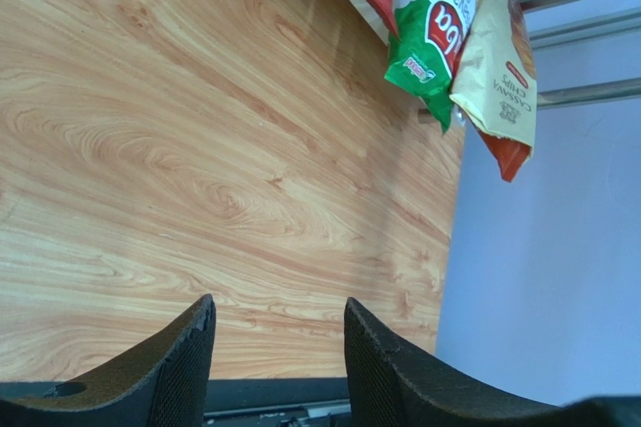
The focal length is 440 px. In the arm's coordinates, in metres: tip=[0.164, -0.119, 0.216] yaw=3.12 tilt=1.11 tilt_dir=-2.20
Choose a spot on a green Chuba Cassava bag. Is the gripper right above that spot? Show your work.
Green Chuba Cassava bag: at (434, 21)
Going straight down, the gripper lands at: (36, 264)
Gap right in the image ≈ 0.324 m
Gap up in the image ≈ 0.233 m
Image right, in the arm's axes = (cos(yaw), sin(yaw)) = (cos(3.12), sin(3.12)) = (-1.000, 0.022)
Image up, in the arm's axes = (-sin(yaw), cos(yaw)) = (-0.022, -1.000)
Move = gap right * image right + gap up * image up = 0.324 * (-1.000, 0.022) + 0.233 * (-0.022, -1.000) = (-0.329, -0.226) m
Goal = tip + move = (0.164, -0.119) + (-0.329, -0.226) = (-0.165, -0.345) m
Length of the move = sqrt((-0.329)^2 + (-0.226)^2) = 0.399 m
Lined up (within 0.02 m)? 0.399 >= 0.02, so no
